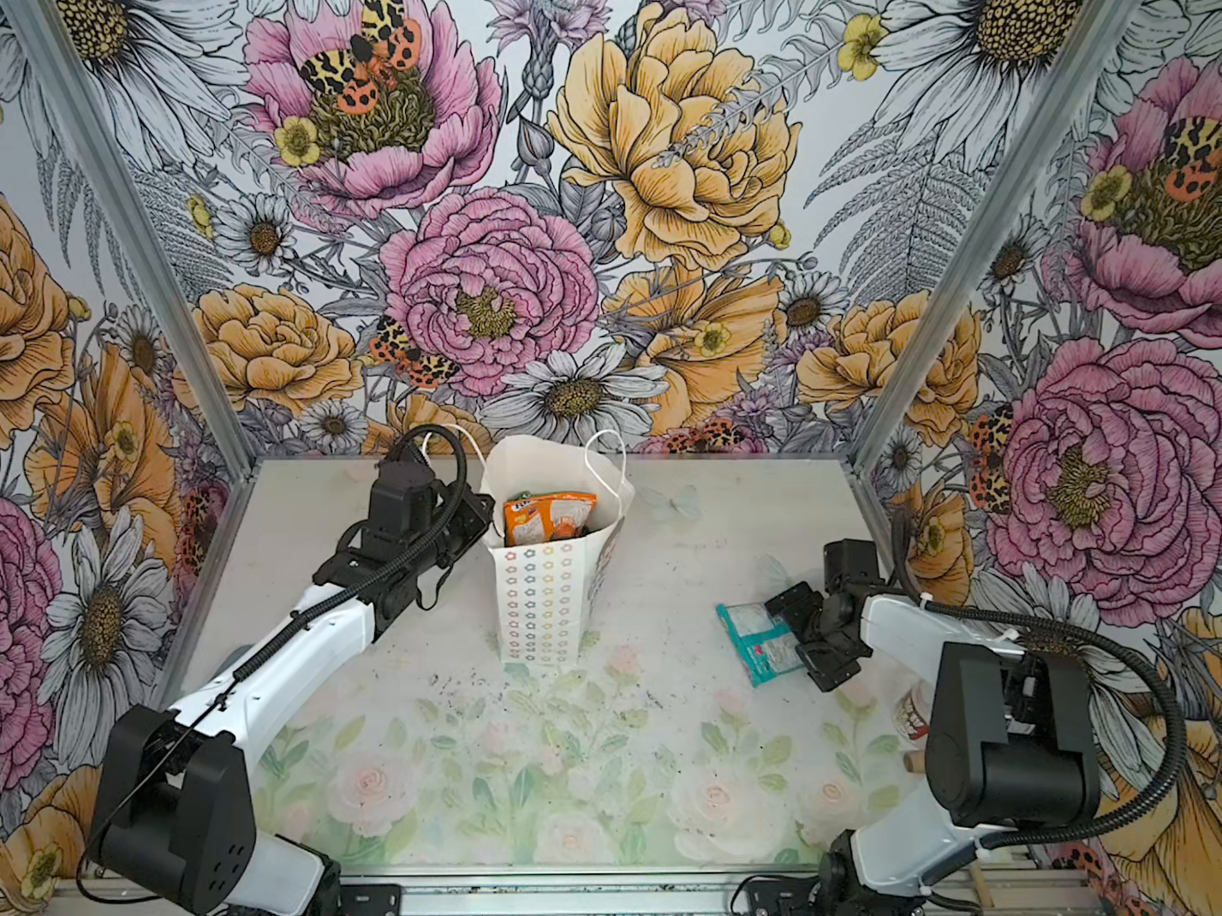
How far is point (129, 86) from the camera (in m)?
0.801
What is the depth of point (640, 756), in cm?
87.9
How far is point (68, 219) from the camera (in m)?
0.805
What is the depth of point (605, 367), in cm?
112.3
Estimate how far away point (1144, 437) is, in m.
0.712
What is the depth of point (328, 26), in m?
0.757
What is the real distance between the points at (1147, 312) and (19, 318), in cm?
123.6
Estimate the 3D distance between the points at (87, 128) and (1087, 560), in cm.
132.8
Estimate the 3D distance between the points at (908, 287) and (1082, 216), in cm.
24.1
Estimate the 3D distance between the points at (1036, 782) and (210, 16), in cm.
109.8
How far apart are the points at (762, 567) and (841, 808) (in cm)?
38.4
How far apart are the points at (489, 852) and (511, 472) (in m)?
0.500
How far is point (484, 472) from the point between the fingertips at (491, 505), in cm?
4.4
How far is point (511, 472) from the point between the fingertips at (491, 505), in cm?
11.5
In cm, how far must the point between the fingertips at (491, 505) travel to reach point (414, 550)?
25.3
